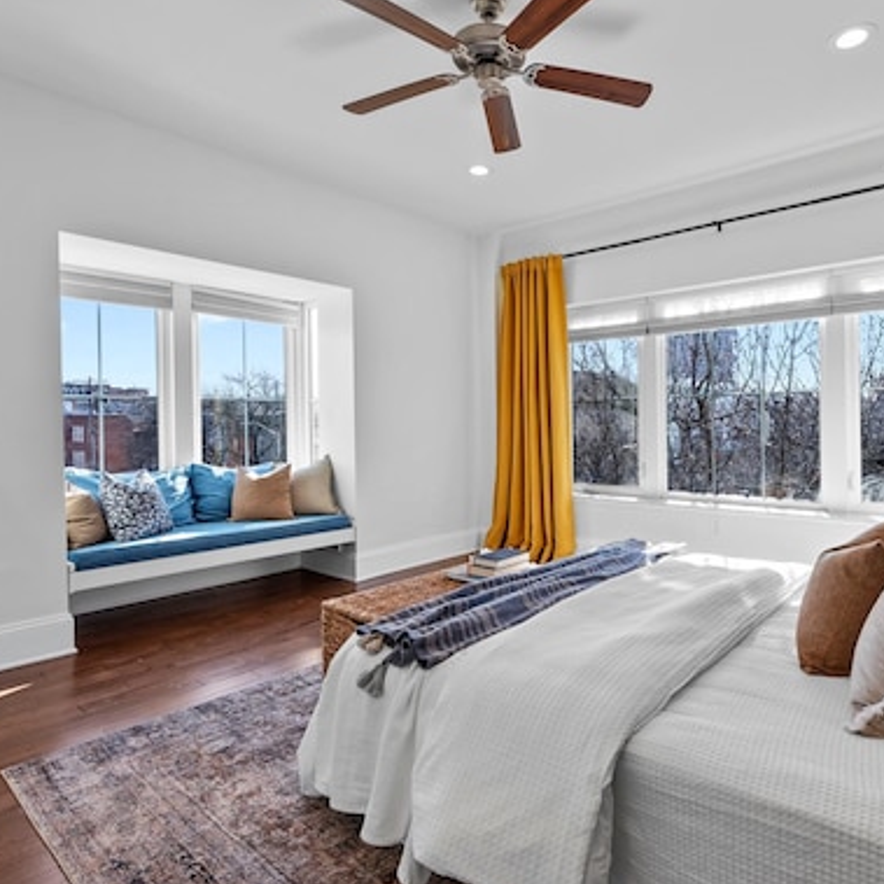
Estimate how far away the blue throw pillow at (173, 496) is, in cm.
401.6
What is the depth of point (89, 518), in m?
3.451
